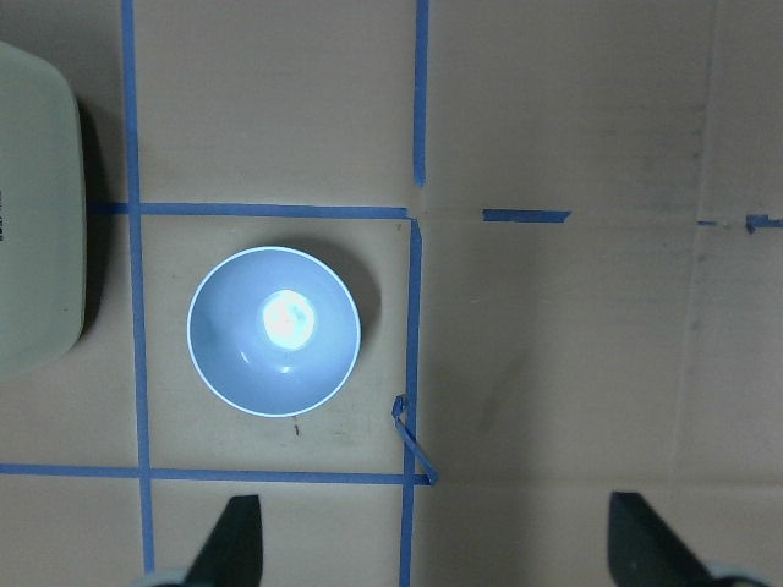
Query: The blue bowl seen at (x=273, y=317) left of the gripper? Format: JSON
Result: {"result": true}
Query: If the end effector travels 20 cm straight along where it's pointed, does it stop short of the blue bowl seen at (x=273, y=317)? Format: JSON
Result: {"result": true}
